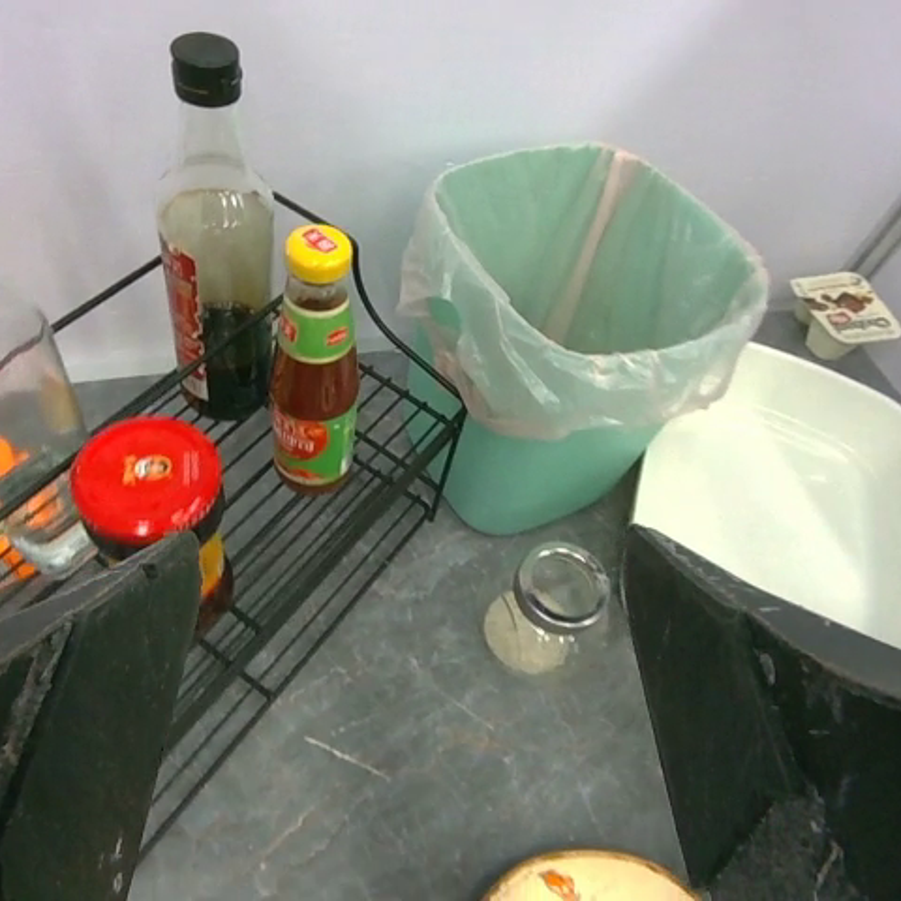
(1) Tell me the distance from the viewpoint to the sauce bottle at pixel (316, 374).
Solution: 40.6 centimetres
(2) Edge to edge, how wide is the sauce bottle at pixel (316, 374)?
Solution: 4.4 centimetres
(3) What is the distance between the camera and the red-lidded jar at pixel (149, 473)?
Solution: 33.3 centimetres
